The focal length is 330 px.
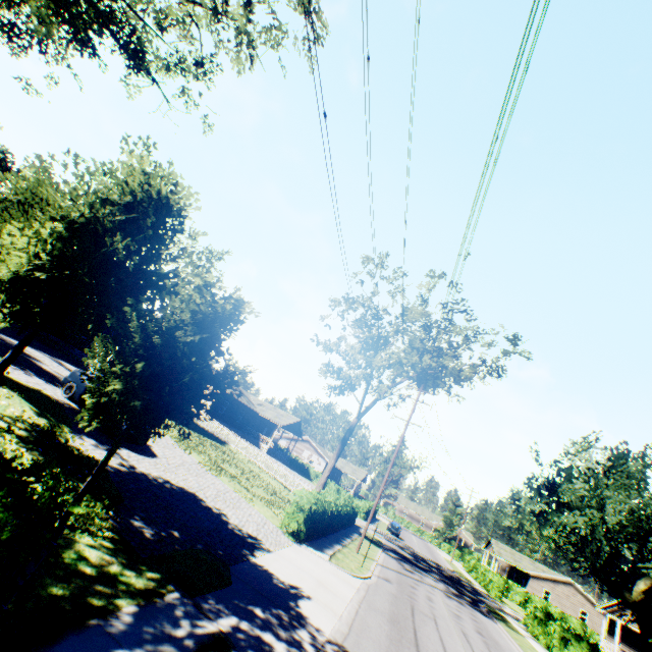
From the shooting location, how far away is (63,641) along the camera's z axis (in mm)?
4406

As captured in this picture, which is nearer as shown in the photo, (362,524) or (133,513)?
(133,513)

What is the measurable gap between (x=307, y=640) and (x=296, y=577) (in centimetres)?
369

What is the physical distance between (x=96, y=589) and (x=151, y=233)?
8.23 m

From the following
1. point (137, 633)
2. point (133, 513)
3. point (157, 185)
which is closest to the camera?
point (137, 633)

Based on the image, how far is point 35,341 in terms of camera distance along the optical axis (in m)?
20.8

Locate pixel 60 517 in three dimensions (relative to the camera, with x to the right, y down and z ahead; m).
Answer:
(-3.40, 2.45, 4.18)

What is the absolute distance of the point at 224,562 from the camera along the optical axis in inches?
372

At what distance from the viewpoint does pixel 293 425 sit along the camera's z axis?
51750 millimetres

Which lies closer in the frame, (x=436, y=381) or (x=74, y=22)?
(x=74, y=22)

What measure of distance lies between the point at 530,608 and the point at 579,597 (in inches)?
1458

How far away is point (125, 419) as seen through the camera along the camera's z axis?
773 centimetres

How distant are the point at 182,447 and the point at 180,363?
46.3 feet

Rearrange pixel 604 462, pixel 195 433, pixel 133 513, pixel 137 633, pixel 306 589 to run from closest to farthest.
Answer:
pixel 137 633 < pixel 133 513 < pixel 306 589 < pixel 604 462 < pixel 195 433

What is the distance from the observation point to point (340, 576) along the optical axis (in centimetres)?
1409

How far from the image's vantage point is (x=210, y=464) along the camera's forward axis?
1941cm

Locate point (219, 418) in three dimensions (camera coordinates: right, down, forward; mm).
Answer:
(-13675, 11843, 41875)

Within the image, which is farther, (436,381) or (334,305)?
(334,305)

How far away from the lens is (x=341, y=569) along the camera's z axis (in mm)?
15023

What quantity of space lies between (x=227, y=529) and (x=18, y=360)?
1260 cm

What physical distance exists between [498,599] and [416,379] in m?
29.5

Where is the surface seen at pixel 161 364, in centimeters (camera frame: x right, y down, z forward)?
(-381, 88, 755)

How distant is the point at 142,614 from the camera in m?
5.64
